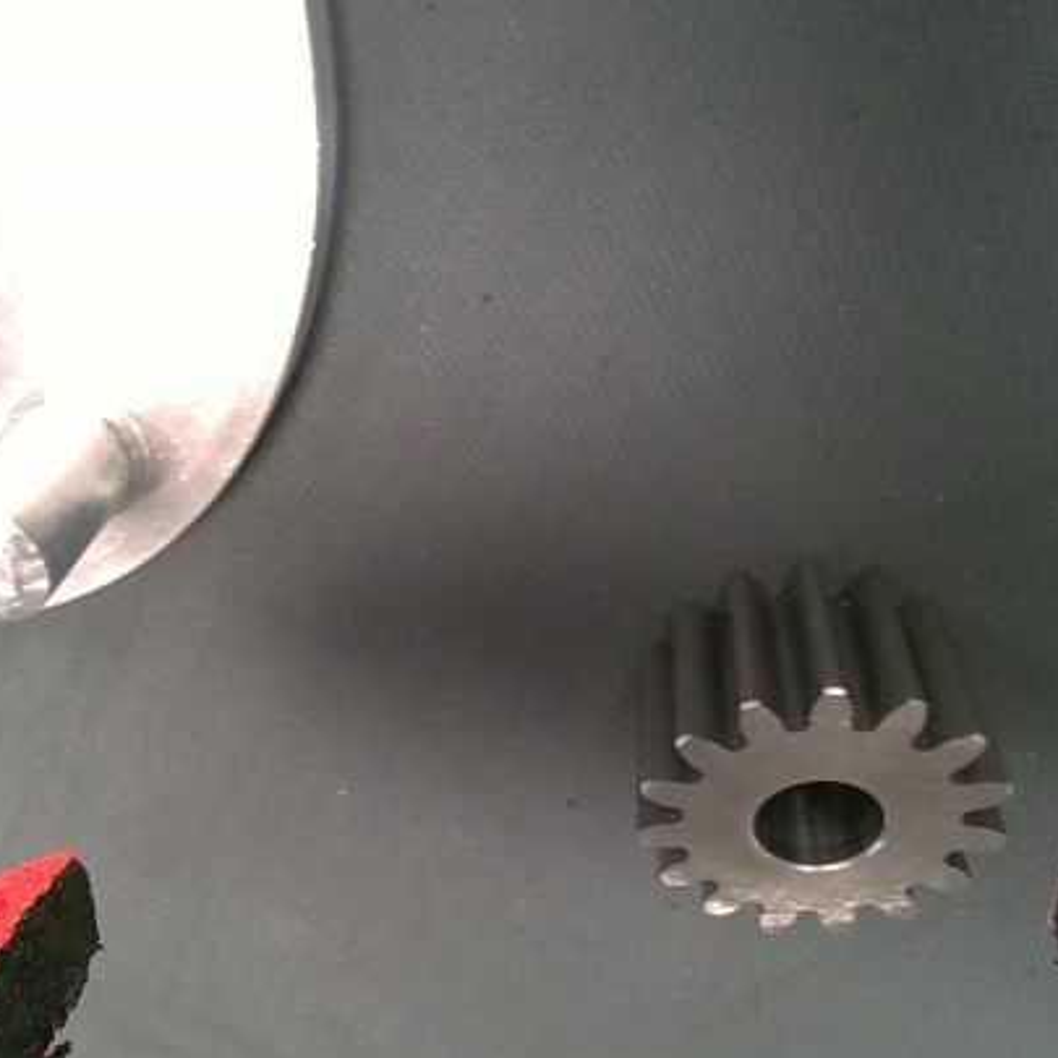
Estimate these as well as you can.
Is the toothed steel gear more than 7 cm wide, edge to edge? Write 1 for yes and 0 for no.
0
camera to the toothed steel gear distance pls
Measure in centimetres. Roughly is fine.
Depth: 12 cm.
